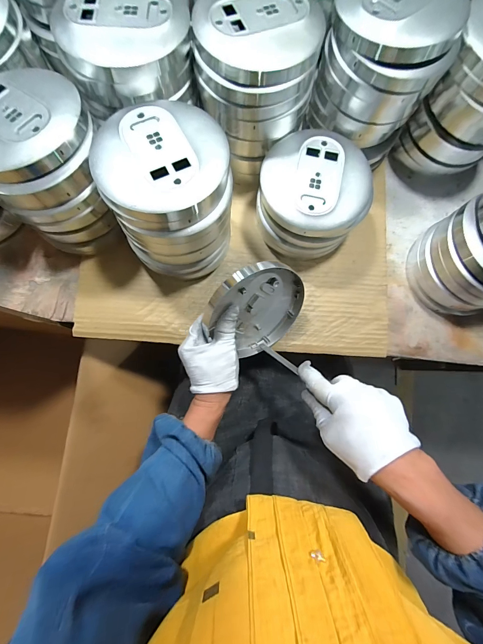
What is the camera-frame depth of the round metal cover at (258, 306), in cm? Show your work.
Edge pixels: (299, 276), (238, 357)
Actual span parallel to the image plane ≈ 12.8 cm
Span in the image = √((299 - 238)² + (357 - 276)²) = 101 px
Focal length ≈ 290 px
Depth = focal length × actual span / span in the image = 290 × 12.8 / 101 = 36.8 cm
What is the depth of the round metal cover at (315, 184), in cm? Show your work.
Edge pixels: (259, 186), (373, 186)
Actual span parallel to the image plane ≈ 14.0 cm
Span in the image = 373 - 259 = 114 px
Depth = focal length × actual span / span in the image = 290 × 14.0 / 114 = 35.6 cm
